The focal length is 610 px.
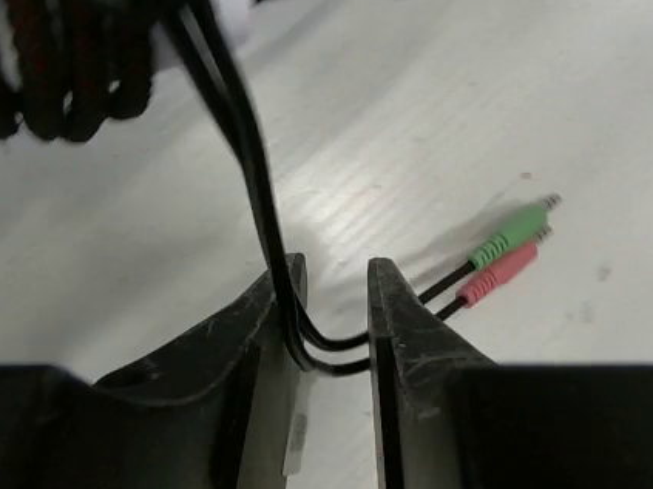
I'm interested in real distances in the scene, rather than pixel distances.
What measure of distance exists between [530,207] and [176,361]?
143 millimetres

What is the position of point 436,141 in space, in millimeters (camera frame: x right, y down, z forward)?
(34, -32, 182)

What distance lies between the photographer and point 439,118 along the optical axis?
0.18 meters

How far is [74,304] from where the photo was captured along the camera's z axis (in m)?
0.16

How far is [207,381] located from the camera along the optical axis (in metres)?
0.07

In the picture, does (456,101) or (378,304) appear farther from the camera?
(456,101)

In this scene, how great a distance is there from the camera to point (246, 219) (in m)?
0.17

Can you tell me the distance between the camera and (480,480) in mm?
31

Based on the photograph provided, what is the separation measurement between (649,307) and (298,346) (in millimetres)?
147

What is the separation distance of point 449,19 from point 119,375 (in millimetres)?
145

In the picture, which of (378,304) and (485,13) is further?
(485,13)

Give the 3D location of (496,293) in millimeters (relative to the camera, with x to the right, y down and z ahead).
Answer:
(55, 16, 195)

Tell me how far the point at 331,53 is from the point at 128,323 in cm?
9.1

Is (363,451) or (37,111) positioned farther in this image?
(363,451)

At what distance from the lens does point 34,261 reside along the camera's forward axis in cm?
15.1

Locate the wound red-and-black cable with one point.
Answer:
(31, 13)

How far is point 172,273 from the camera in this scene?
0.16 m

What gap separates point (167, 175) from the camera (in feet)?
0.52
